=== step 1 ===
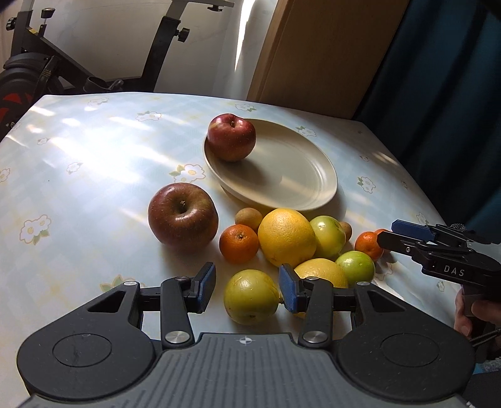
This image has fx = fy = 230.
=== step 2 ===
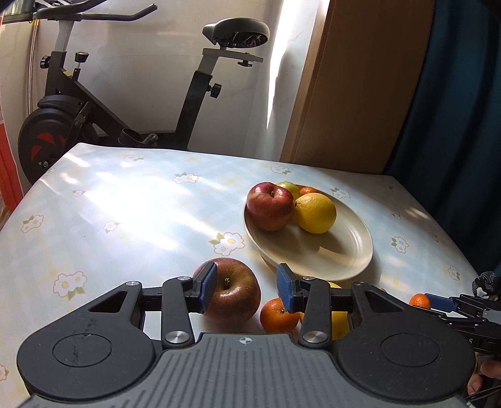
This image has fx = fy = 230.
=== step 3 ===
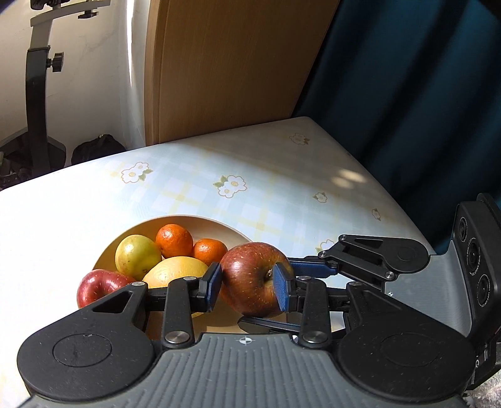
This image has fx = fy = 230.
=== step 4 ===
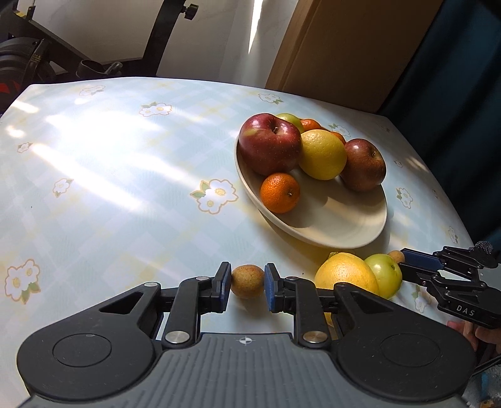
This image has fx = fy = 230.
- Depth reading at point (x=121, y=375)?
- 4.1 centimetres
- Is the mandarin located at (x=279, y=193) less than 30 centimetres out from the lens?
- yes
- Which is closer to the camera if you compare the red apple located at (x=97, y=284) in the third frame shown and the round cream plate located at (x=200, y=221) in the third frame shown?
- the red apple
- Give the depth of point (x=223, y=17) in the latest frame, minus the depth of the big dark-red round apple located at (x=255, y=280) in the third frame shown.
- 56.4 centimetres
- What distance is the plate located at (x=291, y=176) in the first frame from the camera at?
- 34.2 centimetres
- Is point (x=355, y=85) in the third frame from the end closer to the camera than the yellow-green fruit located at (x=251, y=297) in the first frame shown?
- no
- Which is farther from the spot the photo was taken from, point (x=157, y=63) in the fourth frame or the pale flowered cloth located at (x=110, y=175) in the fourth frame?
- point (x=157, y=63) in the fourth frame
